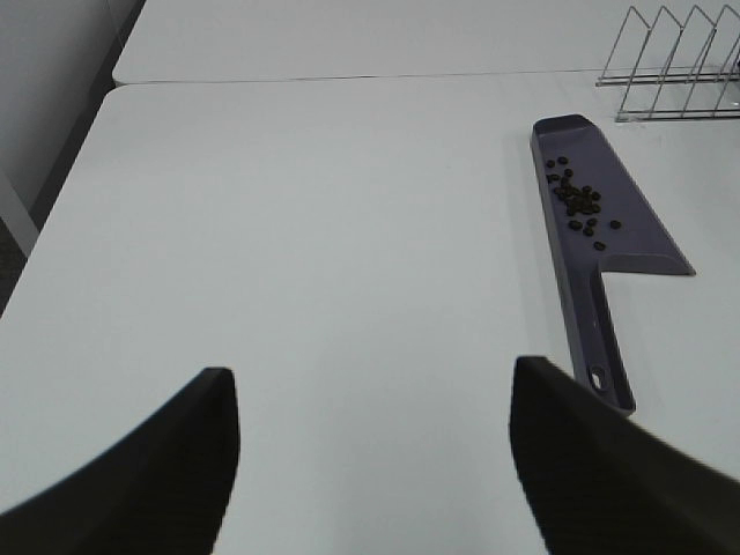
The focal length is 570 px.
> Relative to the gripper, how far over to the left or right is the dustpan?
right 0.216 metres
